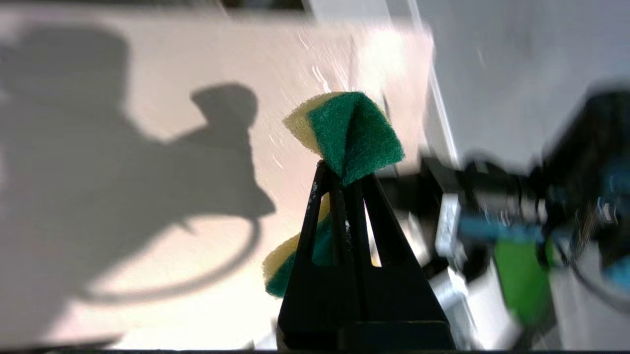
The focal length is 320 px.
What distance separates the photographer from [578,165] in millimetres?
236

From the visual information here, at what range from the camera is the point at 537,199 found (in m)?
0.258

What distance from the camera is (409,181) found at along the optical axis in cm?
28.6

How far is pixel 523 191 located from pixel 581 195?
0.123 feet

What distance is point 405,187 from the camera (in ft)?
0.941

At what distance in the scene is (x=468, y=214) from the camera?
250 mm

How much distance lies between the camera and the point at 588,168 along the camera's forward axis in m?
0.232

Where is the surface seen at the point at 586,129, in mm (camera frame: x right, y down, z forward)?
(196, -38, 228)

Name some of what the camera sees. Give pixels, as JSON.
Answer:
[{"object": "sponge", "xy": [352, 130]}, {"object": "board", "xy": [147, 206]}]

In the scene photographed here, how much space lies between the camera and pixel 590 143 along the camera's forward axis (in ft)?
0.744

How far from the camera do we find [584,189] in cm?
23.9

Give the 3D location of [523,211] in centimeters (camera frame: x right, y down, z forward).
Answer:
(17.0, 2.4, 25.9)
